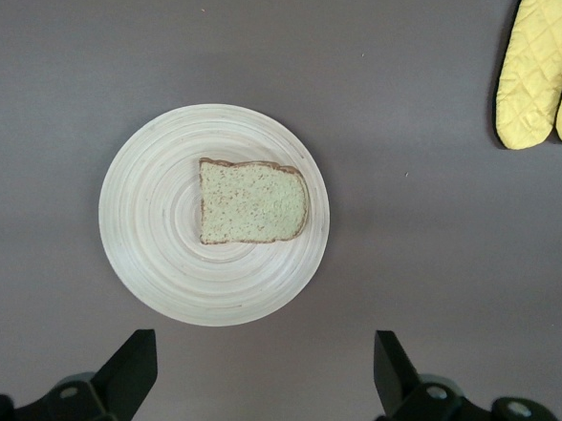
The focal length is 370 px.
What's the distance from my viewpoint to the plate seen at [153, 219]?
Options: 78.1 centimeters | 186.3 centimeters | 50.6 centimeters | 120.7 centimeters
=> 50.6 centimeters
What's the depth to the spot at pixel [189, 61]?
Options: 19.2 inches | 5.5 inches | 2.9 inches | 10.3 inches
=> 19.2 inches
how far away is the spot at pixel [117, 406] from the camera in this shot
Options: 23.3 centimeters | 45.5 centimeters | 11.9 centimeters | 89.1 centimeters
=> 11.9 centimeters
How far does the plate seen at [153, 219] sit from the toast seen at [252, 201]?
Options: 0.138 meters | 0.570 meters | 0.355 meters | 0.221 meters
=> 0.138 meters
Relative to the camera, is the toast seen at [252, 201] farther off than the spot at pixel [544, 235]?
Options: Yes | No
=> No
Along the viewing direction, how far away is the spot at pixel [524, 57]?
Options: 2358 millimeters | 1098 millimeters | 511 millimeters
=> 511 millimeters
